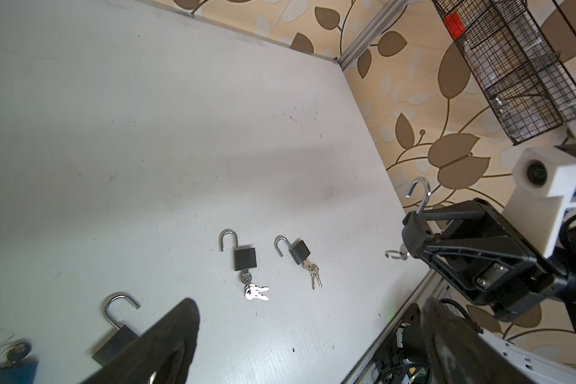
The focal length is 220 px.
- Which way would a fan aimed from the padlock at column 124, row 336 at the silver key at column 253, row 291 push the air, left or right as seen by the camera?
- Right.
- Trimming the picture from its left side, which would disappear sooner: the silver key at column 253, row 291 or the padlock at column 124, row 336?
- The padlock.
